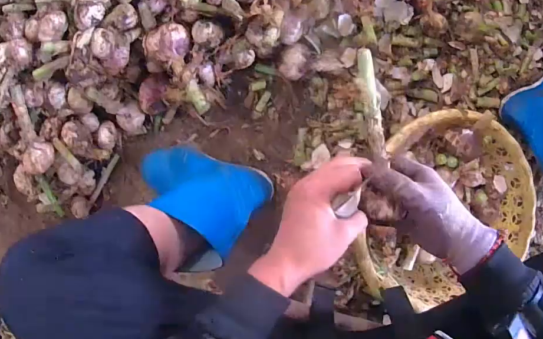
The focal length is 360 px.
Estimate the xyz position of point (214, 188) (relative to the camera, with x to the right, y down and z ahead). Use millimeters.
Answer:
(-79, 26, 499)

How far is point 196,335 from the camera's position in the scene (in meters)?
0.284

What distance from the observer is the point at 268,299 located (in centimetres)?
29.6

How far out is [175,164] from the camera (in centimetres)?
56.8

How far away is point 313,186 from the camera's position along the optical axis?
0.304 m

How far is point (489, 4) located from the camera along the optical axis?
572 mm

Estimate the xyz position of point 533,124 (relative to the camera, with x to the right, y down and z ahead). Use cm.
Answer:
(45.4, -8.4, 51.1)

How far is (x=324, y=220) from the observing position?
0.978ft

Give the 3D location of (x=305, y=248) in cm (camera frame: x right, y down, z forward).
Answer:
(2.7, 6.5, 29.5)

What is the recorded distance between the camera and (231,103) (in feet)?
2.039

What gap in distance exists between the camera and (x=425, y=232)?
0.313 m

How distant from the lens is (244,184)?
54.8 cm
